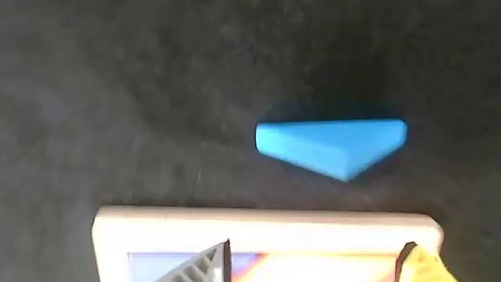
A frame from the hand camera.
Operator: Looking at the blue triangle at pixel (332, 146), how wide is it?
Robot: Best guess: 1.8 cm.
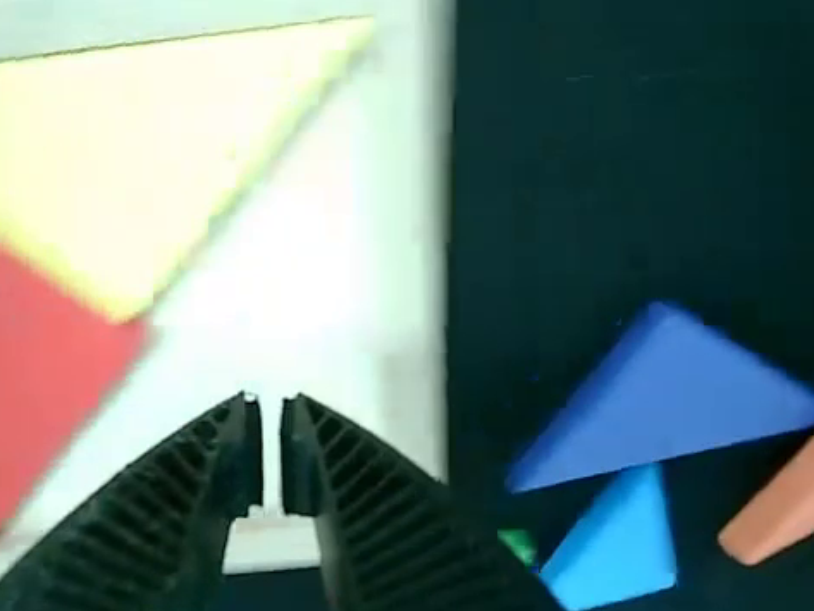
Operator: Looking at the small blue triangle at pixel (620, 541), how wide is it?
Robot: Best guess: 2.7 cm.
